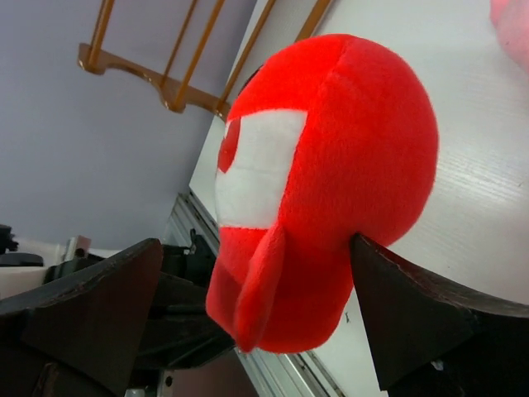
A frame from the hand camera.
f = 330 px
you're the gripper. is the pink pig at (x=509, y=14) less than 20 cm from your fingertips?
no
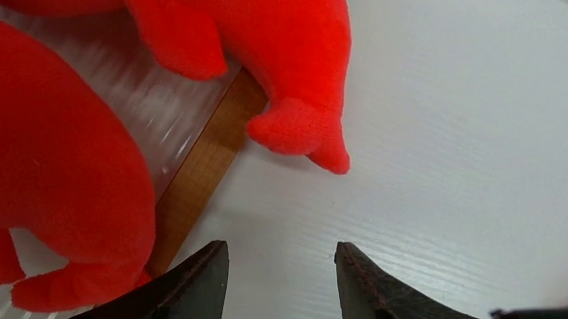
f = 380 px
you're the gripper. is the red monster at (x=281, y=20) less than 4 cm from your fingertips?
no
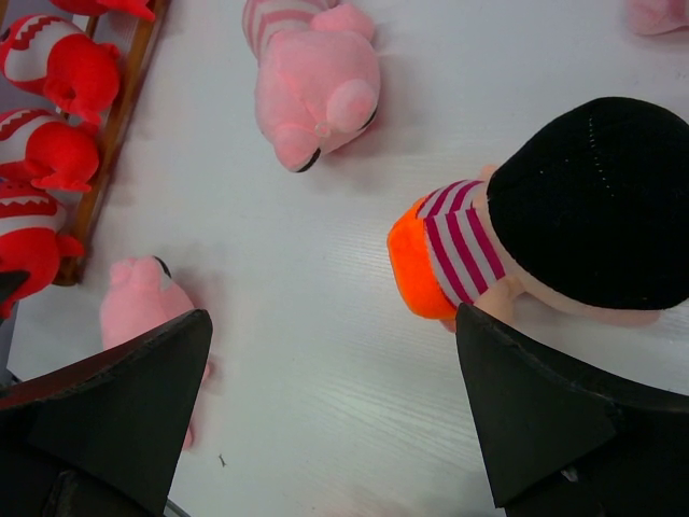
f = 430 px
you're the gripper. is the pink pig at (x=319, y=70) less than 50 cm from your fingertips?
yes
